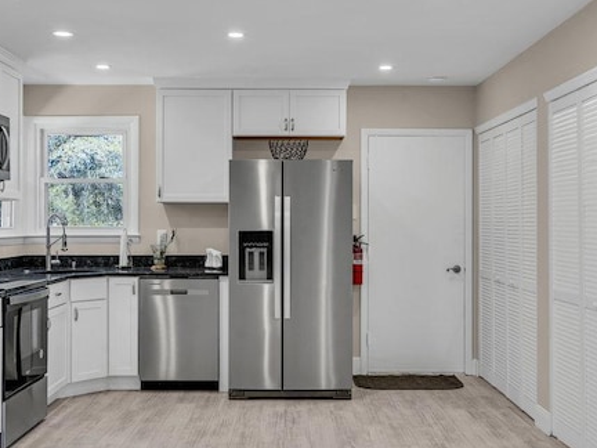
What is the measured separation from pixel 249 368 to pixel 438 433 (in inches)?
59.5

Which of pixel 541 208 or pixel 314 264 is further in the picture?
pixel 314 264

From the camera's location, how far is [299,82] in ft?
17.7

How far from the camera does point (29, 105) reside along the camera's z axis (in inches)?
224

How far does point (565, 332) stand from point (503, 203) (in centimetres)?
136

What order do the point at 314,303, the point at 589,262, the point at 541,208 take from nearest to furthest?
the point at 589,262, the point at 541,208, the point at 314,303

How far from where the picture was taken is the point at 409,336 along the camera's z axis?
19.0ft

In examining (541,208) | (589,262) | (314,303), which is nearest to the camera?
(589,262)

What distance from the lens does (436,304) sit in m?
5.79

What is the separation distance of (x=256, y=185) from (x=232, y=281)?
0.73 meters

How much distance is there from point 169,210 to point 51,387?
1756mm

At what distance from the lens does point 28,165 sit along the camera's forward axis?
5.72m

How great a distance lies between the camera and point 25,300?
3992mm

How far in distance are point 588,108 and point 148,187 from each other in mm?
3553

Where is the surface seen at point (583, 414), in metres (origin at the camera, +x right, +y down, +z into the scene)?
(1.54, 1.03, 3.68)

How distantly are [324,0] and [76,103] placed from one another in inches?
116

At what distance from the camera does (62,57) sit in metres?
4.77

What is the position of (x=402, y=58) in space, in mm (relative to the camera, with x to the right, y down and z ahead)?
(746, -1182, 4818)

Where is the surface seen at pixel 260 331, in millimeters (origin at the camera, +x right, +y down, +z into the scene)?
(-285, 799, 5041)

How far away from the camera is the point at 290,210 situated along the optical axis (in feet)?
16.5

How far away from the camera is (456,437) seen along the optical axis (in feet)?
13.4

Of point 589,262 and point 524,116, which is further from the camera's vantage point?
point 524,116

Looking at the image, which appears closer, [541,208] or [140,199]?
[541,208]
